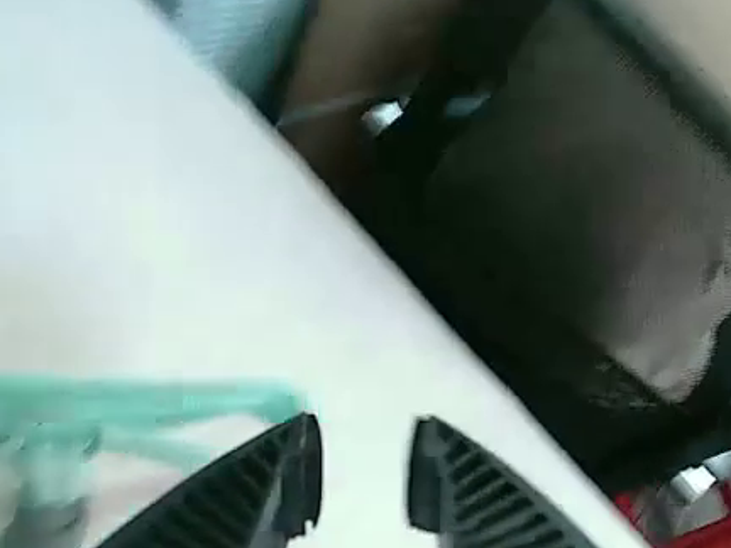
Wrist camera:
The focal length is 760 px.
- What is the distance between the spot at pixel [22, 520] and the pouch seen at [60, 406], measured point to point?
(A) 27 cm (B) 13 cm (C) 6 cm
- (C)
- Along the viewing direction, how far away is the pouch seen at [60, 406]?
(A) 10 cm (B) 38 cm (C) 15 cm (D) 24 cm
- (B)
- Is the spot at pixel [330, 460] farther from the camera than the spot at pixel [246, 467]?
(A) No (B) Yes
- (B)
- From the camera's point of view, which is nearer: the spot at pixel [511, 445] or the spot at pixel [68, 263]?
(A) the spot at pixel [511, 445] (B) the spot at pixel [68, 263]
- (B)
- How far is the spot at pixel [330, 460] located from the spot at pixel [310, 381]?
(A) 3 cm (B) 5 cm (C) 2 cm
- (B)
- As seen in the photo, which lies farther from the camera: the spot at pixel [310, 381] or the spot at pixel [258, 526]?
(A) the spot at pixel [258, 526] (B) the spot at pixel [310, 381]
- (B)
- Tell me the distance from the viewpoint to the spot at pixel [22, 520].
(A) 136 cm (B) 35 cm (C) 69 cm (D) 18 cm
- (B)
